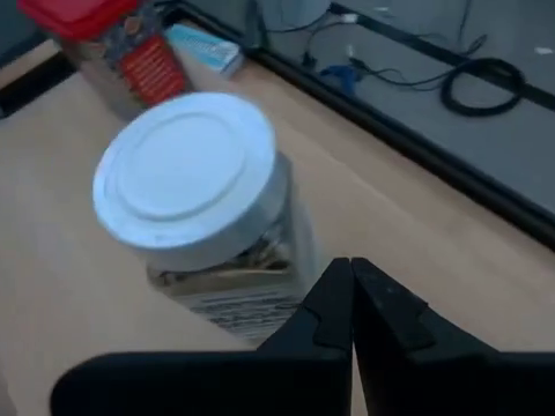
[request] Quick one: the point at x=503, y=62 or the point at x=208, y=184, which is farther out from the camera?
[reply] point at x=503, y=62
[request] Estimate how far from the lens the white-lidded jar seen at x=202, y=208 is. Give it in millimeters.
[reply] 79
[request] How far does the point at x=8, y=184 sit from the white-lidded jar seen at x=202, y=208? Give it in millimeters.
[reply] 243
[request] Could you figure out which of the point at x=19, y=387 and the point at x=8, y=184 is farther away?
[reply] point at x=8, y=184
